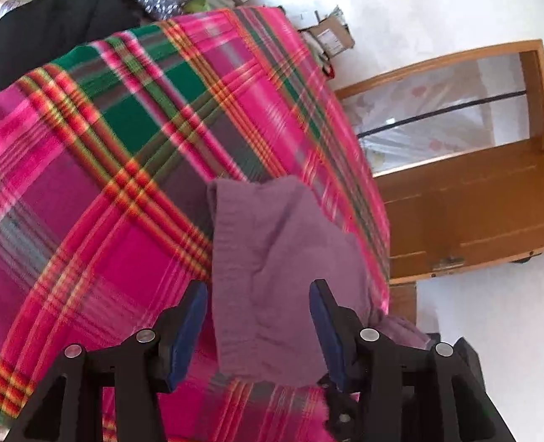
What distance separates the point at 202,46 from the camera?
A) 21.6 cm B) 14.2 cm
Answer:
A
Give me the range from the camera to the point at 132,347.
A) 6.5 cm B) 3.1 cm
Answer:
A
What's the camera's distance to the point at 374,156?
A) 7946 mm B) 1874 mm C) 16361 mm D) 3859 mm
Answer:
B
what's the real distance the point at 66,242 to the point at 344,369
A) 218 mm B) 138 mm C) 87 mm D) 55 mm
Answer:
B
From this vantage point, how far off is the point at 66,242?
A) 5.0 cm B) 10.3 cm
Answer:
B
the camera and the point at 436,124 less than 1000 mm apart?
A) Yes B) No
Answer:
B
